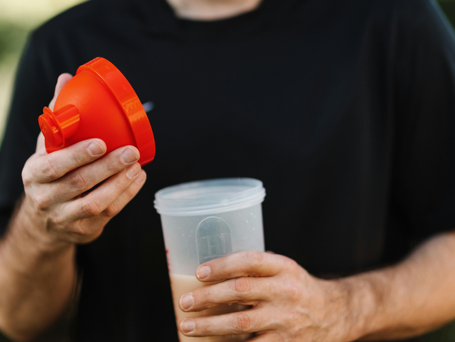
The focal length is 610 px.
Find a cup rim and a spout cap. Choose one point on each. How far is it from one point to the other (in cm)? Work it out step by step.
Cup rim: pixel (212, 201), depth ≈ 52.0 cm
Spout cap: pixel (59, 124), depth ≈ 46.0 cm
Difference in the image plane ≈ 13.1 cm
Depth difference = 52.0 − 46.0 = 6.0 cm
Straight-line distance = √(difference in the image plane² + depth difference²) = √(13.1² + 6.0²) = 14.4 cm
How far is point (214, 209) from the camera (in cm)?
52.2
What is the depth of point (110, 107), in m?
0.474
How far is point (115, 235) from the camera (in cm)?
70.5
